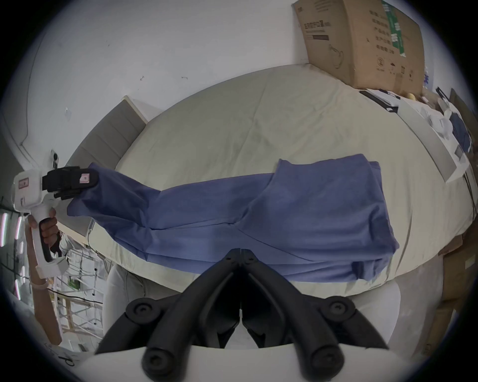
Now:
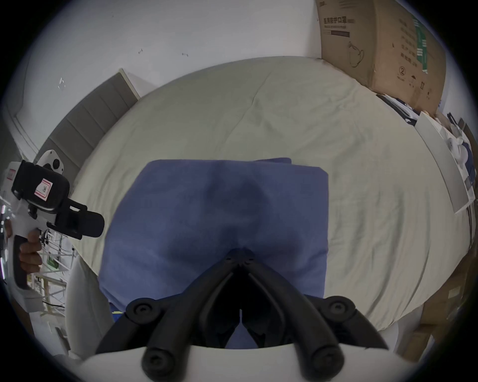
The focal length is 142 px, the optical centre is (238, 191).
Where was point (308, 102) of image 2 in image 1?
[296, 116]
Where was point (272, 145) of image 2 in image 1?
[270, 157]
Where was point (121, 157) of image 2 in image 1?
[148, 178]
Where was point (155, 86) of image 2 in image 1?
[161, 110]
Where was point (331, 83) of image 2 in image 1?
[316, 90]
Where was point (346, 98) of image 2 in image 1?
[329, 103]
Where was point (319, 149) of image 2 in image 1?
[304, 155]
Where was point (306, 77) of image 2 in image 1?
[294, 90]
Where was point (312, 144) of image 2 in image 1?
[299, 151]
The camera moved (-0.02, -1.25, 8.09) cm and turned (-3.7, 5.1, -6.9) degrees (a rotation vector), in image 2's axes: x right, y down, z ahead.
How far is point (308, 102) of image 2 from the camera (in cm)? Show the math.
Same point in image 1: (296, 116)
Lens distortion: too large to triangulate
Estimated depth ≈ 23.9 cm
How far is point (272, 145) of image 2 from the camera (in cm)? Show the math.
Same point in image 1: (270, 157)
Lens distortion: small
Without the rotation = (270, 157) rotated by (3.7, -5.1, 6.9) degrees = (262, 151)
Disparity in x = 262 − 272 = -10 px
Pixels from centre = 262 − 238 = 24 px
Depth = (focal length × move right − pixels from centre × move ahead) / disparity = (142 × (-0.02) − 24 × 8.09) / (-10) = (-2.84 − 194.16) / (-10) = -197 / (-10) = 19.7 cm
